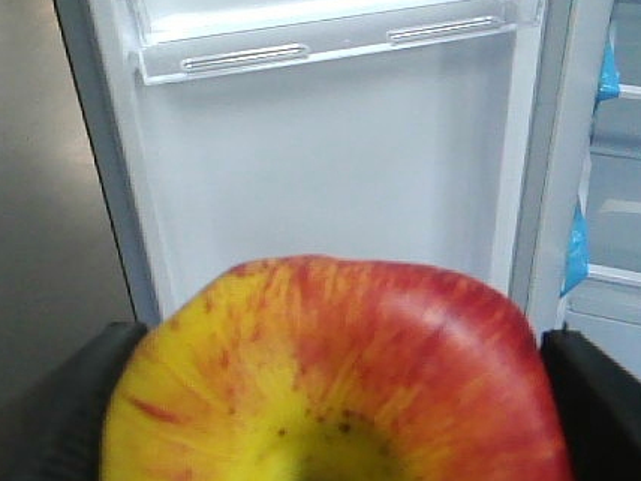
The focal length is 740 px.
Question: Depth to the door bin near (322, 9), please.
A. 51.3 cm
B. 28.0 cm
Answer: A

Question: In this picture, how far from the camera is the apple near (337, 370)?
A. 6.6 cm
B. 9.4 cm
C. 13.4 cm
Answer: B

Question: Judge whether the point at (412, 74) lies more than 100 cm away from the camera.
A. No
B. Yes
Answer: A

Question: Is the point at (243, 241) at a shallower depth than the point at (247, 424)?
A. No
B. Yes
Answer: A

Question: What's the depth of the point at (2, 54) in this frame?
A. 320.6 cm
B. 501.3 cm
Answer: A

Question: how far between the point at (2, 54) and the apple near (337, 370)
A. 167.8 cm
B. 349.5 cm
Answer: B

Question: distance from camera to the point at (26, 432)?
A. 8.5 cm
B. 18.0 cm
C. 4.0 cm
D. 38.1 cm
Answer: A

